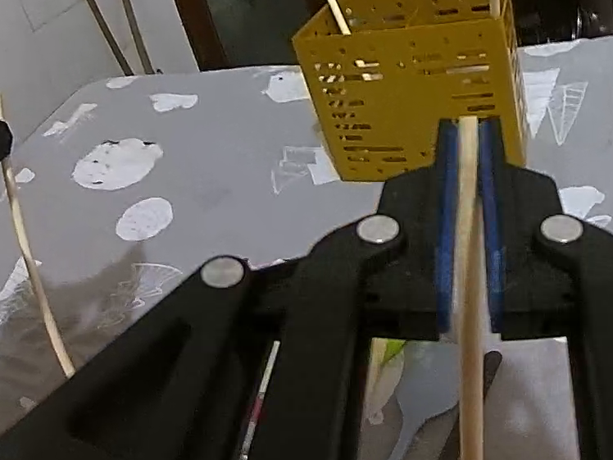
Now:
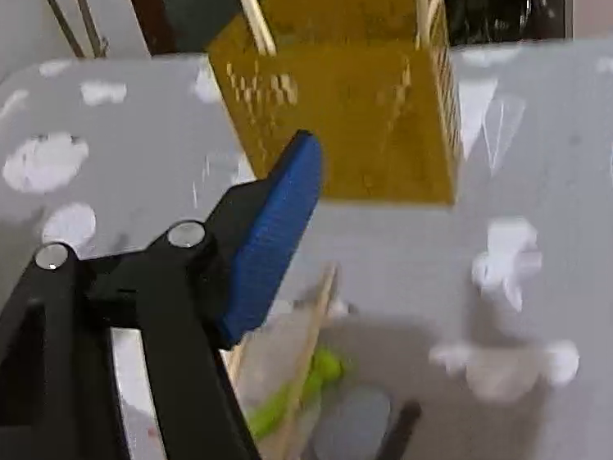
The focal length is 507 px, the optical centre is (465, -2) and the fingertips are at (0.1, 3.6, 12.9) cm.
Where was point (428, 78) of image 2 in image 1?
[500, 53]
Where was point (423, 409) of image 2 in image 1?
[502, 356]
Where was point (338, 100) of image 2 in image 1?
[417, 81]
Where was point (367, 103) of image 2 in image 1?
[444, 83]
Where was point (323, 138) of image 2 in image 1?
[403, 116]
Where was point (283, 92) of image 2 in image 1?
[367, 76]
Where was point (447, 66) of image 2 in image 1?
[515, 49]
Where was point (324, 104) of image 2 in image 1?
[405, 85]
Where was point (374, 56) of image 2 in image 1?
[451, 37]
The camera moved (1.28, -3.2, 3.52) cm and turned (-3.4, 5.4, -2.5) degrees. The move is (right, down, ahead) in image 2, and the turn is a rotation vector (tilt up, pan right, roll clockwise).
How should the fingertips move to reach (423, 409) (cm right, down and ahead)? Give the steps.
In image 1: (502, 356)
Lens distortion: too large to triangulate
Estimated depth ≈ 19.3 cm
Right of the camera ≈ -2.2 cm
Down from the camera ≈ 20.8 cm
Offset = (right, down, depth) − fingertips = (-2.2, 20.8, 19.3) − (0.1, 3.6, 12.9) = (-2.3, 17.2, 6.4) cm
Would closing now pinch that exact spot? no
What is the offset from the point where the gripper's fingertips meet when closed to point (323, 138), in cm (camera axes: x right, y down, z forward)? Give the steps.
In image 1: (403, 116)
Lens distortion: too large to triangulate
Estimated depth ≈ 31.6 cm
Right of the camera ≈ -9.4 cm
Down from the camera ≈ 9.2 cm
Offset = (right, down, depth) − fingertips = (-9.4, 9.2, 31.6) − (0.1, 3.6, 12.9) = (-9.5, 5.6, 18.7) cm
Would closing now pinch that exact spot? no
